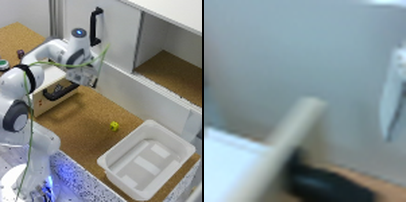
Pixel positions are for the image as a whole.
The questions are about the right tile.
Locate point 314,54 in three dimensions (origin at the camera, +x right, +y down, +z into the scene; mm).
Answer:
(7, -37, 314)

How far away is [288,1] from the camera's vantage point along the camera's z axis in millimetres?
298

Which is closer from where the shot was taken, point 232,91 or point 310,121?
point 310,121

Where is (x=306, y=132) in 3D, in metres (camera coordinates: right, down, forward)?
(0.001, 0.019, 0.234)

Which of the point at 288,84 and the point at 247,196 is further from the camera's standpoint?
the point at 288,84

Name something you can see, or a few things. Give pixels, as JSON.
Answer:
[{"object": "black handle", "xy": [321, 192]}]

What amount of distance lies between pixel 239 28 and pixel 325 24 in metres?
0.089

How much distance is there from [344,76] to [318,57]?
2.6 centimetres

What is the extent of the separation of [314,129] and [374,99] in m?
0.083

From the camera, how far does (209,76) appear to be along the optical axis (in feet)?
1.328

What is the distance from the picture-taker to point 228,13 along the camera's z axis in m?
0.340

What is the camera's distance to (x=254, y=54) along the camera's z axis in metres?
0.351

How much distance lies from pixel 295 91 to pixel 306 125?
4.66 inches

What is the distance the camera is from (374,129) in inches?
12.91

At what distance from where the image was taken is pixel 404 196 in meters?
0.328

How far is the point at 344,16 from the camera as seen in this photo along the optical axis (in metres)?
0.279

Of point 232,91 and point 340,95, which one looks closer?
point 340,95

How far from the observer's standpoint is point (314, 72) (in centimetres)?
32.5
